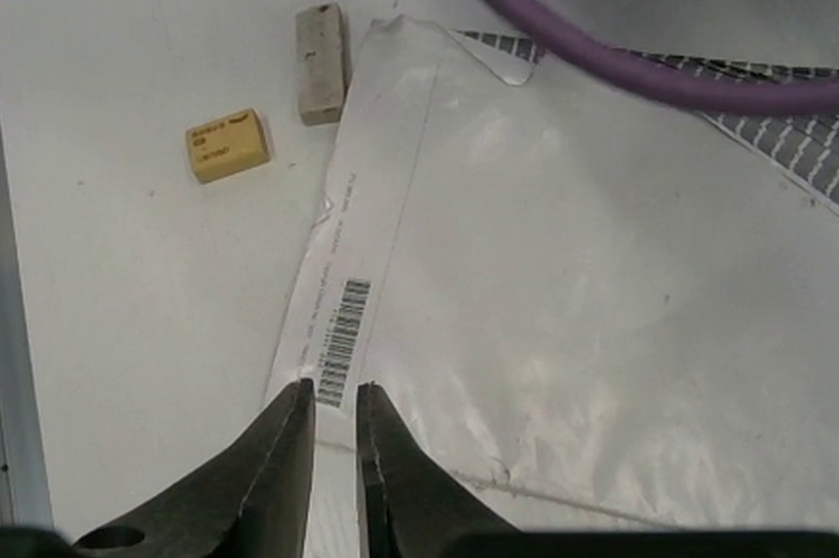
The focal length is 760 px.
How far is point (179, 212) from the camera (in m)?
0.331
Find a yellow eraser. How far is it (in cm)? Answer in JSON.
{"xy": [226, 145], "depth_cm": 32.4}
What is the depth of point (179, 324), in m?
0.315
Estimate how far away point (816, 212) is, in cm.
27.2
